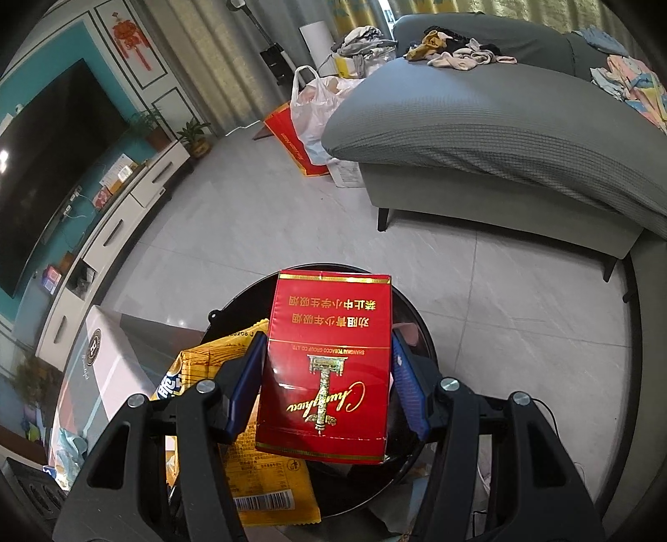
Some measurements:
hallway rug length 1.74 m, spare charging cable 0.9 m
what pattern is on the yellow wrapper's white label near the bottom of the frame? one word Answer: Barcode
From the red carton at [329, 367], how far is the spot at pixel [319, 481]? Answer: roughly 7.4 inches
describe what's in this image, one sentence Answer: A two-jawed gripper holds a red Chunghwa cigarette box above a black bin in a living room with a grey sofa, a TV and a long white cabinet.
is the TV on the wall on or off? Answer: Looks off, screen is dark
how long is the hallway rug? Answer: 1.74 m
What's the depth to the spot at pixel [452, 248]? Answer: roughly 26.3 inches
